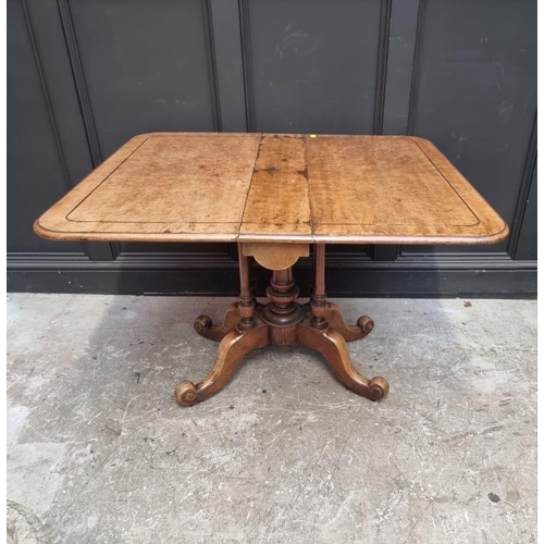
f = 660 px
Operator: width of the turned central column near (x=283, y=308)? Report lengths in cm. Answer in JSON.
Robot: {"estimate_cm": 12.0}
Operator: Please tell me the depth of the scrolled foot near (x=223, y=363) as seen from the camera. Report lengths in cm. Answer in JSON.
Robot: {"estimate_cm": 190.8}
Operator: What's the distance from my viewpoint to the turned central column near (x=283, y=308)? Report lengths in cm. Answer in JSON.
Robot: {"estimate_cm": 196.5}
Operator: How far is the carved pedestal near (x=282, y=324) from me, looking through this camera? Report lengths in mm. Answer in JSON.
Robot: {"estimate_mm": 1949}
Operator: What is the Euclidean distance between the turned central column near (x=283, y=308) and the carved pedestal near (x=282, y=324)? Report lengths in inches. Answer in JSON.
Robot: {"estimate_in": 2.0}
